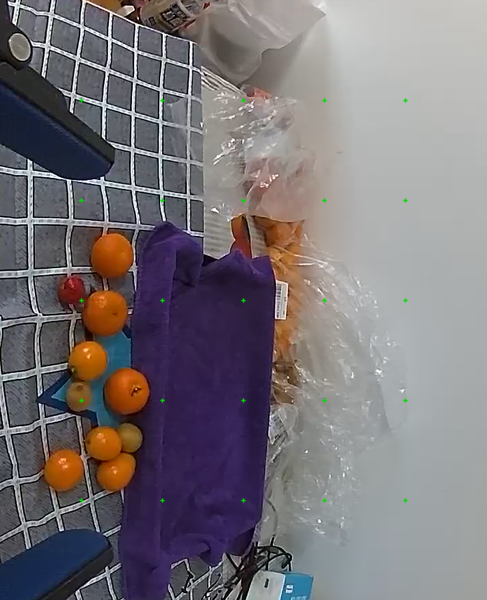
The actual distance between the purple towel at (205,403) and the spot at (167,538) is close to 0.16 m.
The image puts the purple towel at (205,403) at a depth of 0.48 m.
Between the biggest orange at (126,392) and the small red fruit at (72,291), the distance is 0.10 m.
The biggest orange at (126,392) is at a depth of 0.35 m.
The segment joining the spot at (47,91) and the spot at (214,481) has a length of 0.48 m.
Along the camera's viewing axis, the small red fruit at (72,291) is 0.32 m out.
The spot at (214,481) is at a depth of 0.48 m.
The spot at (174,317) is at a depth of 0.44 m.
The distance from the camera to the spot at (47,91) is 0.08 m.
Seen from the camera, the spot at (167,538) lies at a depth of 0.40 m.
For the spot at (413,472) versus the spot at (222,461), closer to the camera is the spot at (222,461).
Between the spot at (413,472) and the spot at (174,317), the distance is 0.44 m.
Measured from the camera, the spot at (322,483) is 0.58 m away.
